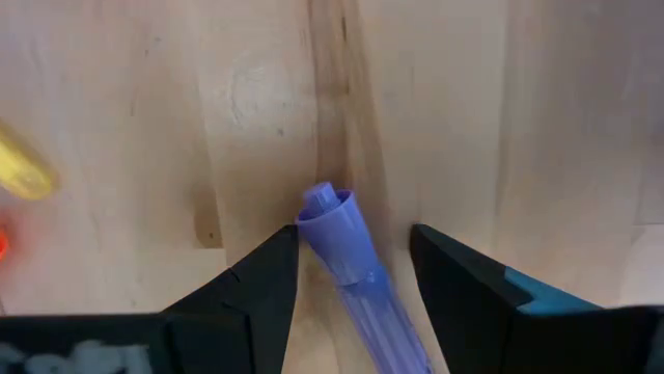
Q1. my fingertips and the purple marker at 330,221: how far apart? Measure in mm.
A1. 19 millimeters

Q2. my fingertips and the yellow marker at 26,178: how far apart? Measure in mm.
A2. 109 millimeters

